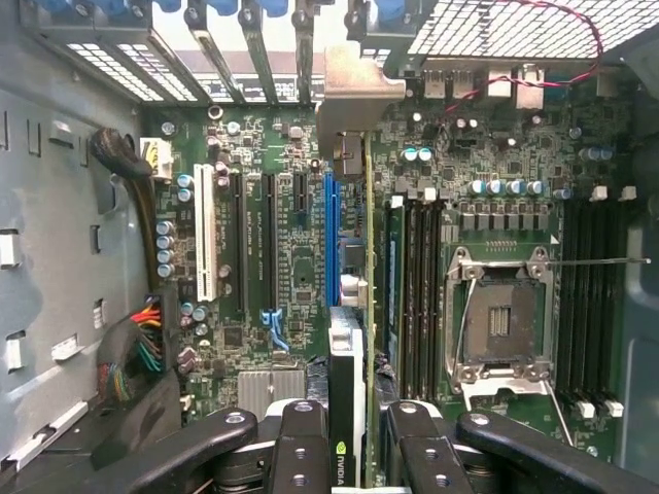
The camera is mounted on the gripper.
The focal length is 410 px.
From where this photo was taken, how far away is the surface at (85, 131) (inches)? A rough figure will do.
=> 8 in.
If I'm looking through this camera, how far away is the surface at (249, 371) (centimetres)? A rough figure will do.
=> 27 cm or so.
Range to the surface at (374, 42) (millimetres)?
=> Roughly 164 mm from the viewpoint.
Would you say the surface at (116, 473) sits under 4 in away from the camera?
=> yes
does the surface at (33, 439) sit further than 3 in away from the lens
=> yes
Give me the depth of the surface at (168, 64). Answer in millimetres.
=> Depth: 188 mm.
